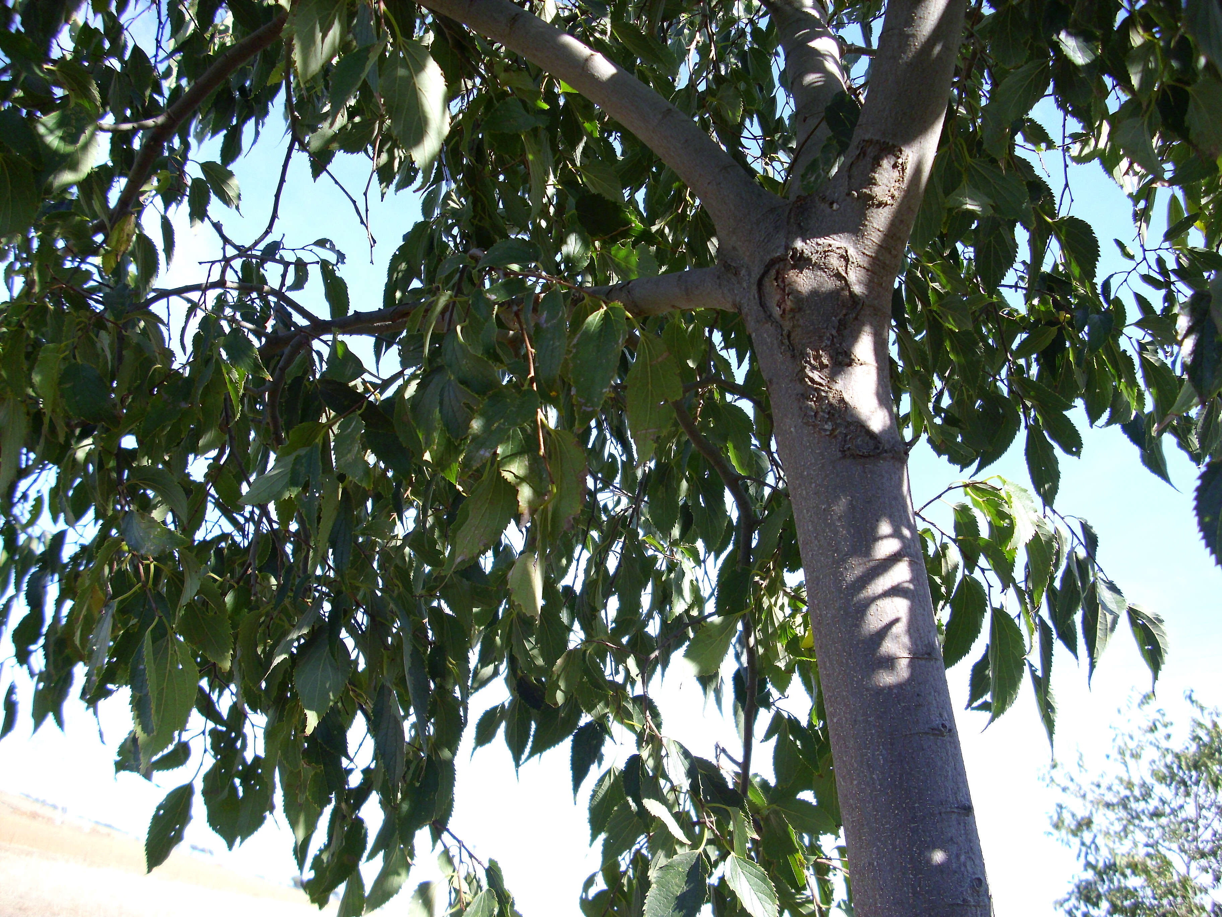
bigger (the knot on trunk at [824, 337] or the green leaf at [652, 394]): the knot on trunk
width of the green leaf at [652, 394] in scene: 4.3 centimeters
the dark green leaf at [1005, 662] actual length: 8.8 centimeters
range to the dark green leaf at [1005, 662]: 100.8 centimeters
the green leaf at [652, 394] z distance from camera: 95.4 centimeters
